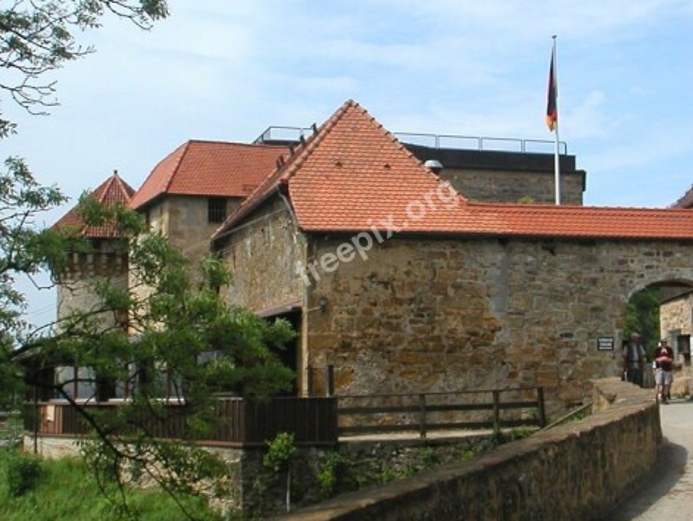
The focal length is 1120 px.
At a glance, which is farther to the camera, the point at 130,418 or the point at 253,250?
the point at 253,250

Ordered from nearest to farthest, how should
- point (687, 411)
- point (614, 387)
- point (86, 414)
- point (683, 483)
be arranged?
1. point (86, 414)
2. point (683, 483)
3. point (614, 387)
4. point (687, 411)

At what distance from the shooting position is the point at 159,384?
35.8 feet

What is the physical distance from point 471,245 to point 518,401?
12.1 feet

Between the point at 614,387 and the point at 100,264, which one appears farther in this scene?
the point at 614,387

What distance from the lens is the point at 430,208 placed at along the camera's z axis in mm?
26069

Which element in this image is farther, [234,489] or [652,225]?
[652,225]

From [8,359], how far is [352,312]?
15.4 m

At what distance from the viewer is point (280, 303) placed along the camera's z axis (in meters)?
26.5

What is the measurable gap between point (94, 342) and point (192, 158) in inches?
1283

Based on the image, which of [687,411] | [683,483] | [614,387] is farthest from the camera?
[687,411]

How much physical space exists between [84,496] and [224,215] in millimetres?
14576

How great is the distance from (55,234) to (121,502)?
2996mm

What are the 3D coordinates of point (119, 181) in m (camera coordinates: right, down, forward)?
(-9.21, -3.20, 46.21)

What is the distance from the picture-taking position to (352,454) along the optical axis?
74.5 ft

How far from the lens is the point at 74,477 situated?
1191 inches

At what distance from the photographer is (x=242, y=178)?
137 ft

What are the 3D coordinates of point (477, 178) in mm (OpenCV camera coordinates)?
(5875, -3663, 49921)

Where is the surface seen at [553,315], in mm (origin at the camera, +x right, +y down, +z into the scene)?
(4779, 1270, 25498)

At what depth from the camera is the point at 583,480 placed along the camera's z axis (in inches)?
398

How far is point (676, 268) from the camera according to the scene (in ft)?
87.3

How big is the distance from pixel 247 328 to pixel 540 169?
134ft

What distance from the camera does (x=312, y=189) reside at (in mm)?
25780
